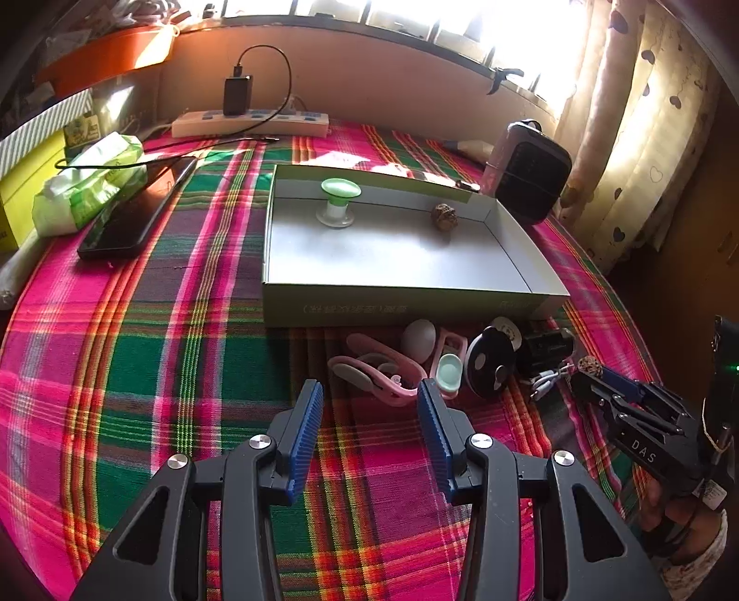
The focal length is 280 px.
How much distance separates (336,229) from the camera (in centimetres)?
22.6

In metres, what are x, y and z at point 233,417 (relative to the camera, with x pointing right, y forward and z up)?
(-0.066, 0.122, -0.050)

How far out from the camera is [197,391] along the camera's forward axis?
0.403 feet

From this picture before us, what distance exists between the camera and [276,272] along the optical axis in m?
0.181

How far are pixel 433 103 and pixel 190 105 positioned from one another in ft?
1.636

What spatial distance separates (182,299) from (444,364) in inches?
6.36

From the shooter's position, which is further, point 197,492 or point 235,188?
point 235,188

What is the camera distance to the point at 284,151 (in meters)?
0.308

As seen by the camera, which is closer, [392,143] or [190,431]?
[190,431]

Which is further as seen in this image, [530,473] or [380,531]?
[380,531]

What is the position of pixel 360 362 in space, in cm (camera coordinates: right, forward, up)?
(-0.4, 13.8, -2.4)

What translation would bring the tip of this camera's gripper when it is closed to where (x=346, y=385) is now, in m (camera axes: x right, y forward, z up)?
(-0.012, 0.017, -0.003)

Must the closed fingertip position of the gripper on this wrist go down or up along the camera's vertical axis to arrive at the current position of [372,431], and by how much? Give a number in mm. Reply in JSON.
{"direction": "down", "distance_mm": 24}

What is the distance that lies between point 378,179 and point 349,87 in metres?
0.368

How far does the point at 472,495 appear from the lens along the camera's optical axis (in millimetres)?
64

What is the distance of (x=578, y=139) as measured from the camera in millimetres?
384

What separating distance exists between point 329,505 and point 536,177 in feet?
1.309

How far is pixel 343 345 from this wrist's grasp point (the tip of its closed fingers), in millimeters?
39

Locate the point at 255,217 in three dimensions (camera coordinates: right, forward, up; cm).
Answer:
(-9.5, 21.5, 8.1)

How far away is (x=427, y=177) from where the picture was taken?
0.352 metres

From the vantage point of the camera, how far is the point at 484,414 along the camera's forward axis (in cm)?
15.7

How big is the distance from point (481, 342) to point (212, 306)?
0.526 ft

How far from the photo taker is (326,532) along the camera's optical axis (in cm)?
9.9

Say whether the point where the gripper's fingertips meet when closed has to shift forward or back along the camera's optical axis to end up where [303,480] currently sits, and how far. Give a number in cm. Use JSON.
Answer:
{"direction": "back", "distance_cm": 5.5}

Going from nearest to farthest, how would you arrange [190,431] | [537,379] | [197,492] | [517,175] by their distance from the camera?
[197,492] < [190,431] < [537,379] < [517,175]

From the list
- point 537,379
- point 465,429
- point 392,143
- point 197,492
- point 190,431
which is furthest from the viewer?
point 392,143

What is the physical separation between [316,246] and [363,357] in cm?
10.2
